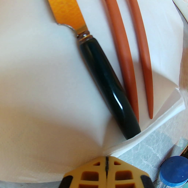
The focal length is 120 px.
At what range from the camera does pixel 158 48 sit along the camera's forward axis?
9.4 cm

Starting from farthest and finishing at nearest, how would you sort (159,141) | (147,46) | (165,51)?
(159,141) → (165,51) → (147,46)

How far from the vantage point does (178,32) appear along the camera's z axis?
11.4 centimetres

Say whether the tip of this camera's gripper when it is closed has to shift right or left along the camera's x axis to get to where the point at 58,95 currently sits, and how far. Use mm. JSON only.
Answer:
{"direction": "left", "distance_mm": 20}

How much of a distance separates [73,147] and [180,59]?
0.518ft

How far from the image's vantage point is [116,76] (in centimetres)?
6.9

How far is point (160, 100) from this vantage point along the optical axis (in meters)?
0.11

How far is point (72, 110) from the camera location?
0.219ft

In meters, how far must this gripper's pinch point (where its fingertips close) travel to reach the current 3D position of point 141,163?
0.08

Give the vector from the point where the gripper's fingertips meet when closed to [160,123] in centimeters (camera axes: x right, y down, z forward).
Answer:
(7.3, -1.6, 3.2)

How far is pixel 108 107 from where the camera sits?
2.95 inches

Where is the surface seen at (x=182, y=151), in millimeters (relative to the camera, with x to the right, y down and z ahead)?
(264, 173, 264)

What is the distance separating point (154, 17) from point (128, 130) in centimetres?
10.2

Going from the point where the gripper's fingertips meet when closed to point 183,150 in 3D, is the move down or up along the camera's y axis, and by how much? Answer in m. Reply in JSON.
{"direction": "down", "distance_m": 0.127}

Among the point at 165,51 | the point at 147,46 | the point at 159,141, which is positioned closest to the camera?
the point at 147,46

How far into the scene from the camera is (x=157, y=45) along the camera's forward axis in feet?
0.30

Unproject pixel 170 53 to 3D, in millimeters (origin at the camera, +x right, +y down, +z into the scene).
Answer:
(80, -44, 107)

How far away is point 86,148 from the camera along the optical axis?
0.251 feet

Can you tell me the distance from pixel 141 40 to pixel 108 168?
88 mm

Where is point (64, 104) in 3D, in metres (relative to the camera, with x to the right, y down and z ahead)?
(-0.015, 0.005, 0.064)

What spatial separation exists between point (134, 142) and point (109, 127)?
39 millimetres

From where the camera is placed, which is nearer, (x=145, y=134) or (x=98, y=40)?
(x=98, y=40)

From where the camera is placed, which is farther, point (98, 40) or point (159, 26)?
point (159, 26)

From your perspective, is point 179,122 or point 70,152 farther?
point 179,122

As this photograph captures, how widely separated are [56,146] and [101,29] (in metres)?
0.07

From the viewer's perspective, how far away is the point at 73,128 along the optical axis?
6.9 cm

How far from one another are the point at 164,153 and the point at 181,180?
67 mm
